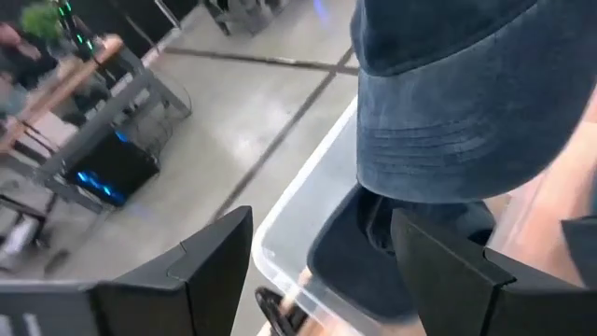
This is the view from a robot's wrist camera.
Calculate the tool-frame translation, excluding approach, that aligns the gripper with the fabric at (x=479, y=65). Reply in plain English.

Move 7.0 centimetres right and 5.4 centimetres up.

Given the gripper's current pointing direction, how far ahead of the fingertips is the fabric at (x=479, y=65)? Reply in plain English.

Estimated 4.6 centimetres.

